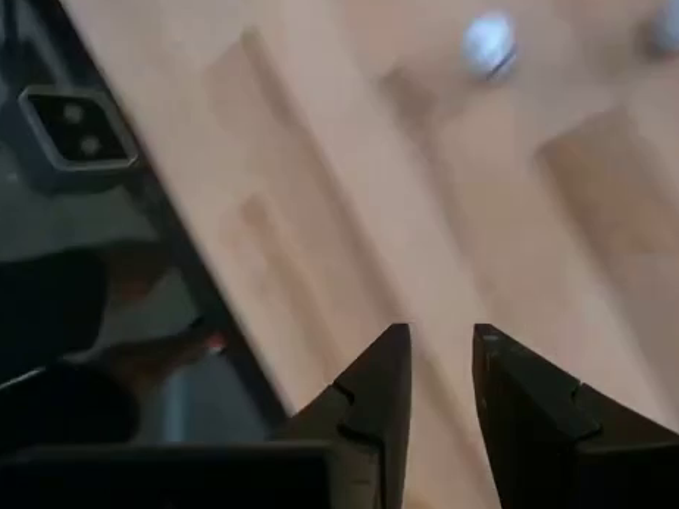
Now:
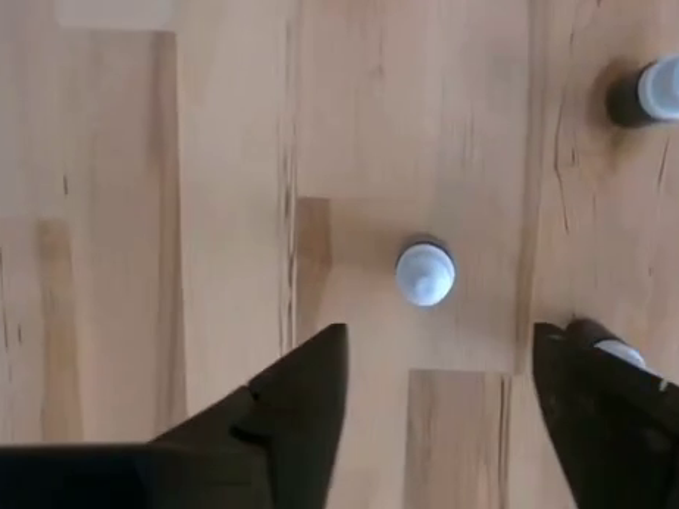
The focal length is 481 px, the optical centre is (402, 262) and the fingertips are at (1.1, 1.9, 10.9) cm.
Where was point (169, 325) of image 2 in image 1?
[350, 225]
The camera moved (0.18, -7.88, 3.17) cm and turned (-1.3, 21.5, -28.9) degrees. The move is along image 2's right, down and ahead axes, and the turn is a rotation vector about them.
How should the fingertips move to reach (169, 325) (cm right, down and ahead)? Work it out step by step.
Same point in image 1: (350, 225)
Lens distortion: small
With the camera's turn undone = (350, 225) rotated by (1.3, -21.5, 28.9) degrees = (190, 138)
Disparity in y = 138 - 325 = -187 px
Pixels from centre = 138 - 262 = -124 px
Depth = (focal length * move down - pixels from centre * move ahead) / disparity = (481 * (-7.88) - (-124) * 3.17) / (-187) = (-3790.28 - (-393.08)) / (-187) = -3397.2 / (-187) = 18.2 cm
Right of the camera = (x - centre x) * depth / focal length = (169 - 402) * 18.2 / 481 = -8.8 cm
Down from the camera = (y - centre y) * depth / focal length = (325 - 262) * 18.2 / 481 = 2.4 cm
Offset = (right, down, depth) - fingertips = (-8.8, 2.4, 18.2) - (1.1, 1.9, 10.9) = (-9.9, 0.5, 7.3) cm
Is that point where the fingertips would close? no
